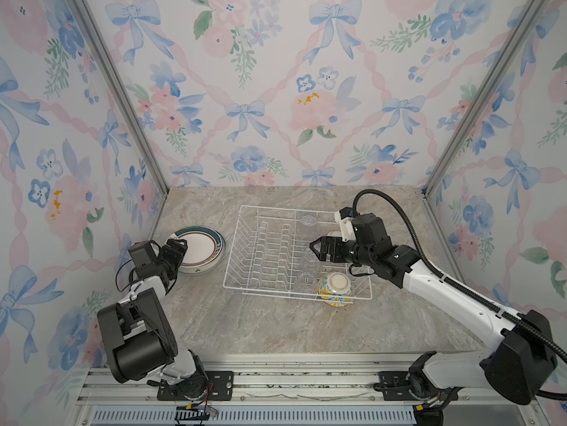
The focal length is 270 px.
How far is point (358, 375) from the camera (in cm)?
78.4
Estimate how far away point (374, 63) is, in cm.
85.6
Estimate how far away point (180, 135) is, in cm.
105.1
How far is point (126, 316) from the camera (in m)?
0.490
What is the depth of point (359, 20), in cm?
77.1
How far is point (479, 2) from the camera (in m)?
0.732
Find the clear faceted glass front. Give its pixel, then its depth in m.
(306, 281), 0.837 m
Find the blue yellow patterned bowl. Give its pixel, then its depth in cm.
(336, 288), 85.9 cm
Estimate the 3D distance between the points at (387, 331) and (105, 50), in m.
1.191
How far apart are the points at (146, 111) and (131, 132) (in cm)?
9.6
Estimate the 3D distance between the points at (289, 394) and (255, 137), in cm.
85.5
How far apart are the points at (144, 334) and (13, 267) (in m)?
0.321
